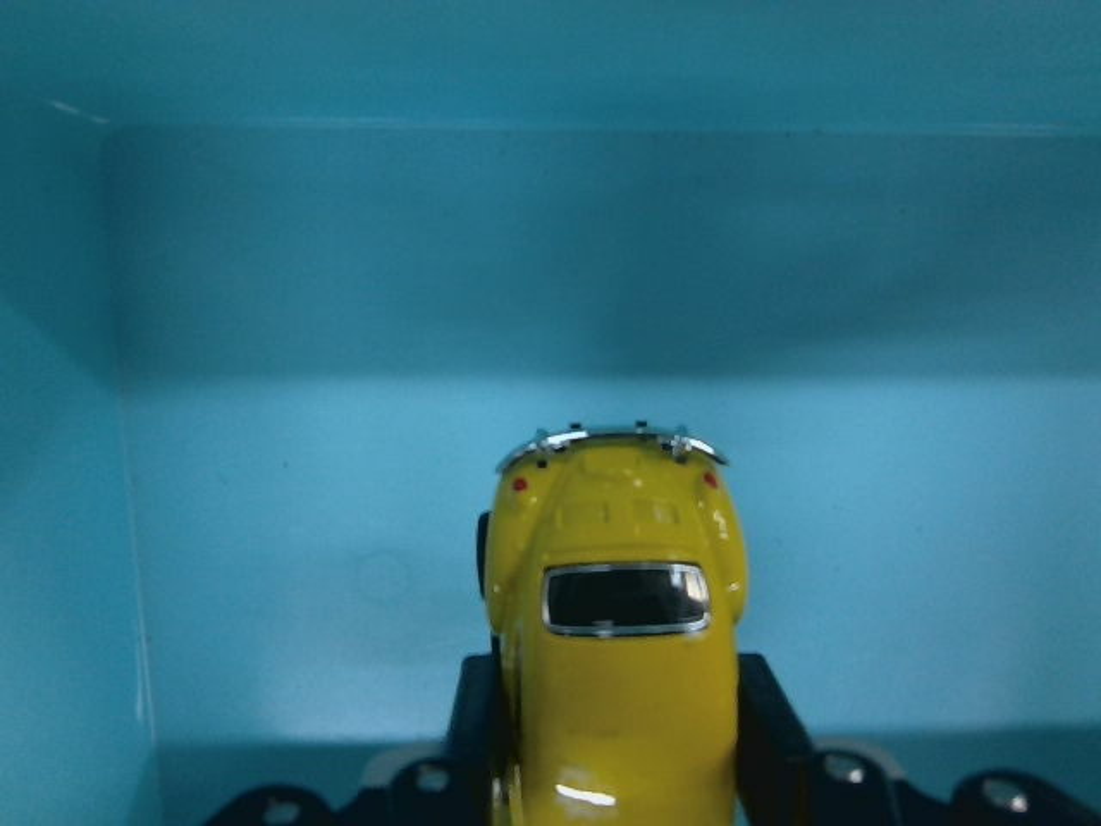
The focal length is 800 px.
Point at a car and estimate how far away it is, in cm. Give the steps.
Position in the image: (613, 577)
Edge pixels: (489, 623), (735, 623)
Apparent size = 735 - 489 = 246 px
Actual size: about 4.2 cm
Distance = focal length * actual size / apparent size = 800 * 4.2 / 246 = 13.7 cm
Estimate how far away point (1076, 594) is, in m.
0.208
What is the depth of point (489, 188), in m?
0.184
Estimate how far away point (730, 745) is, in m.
0.127
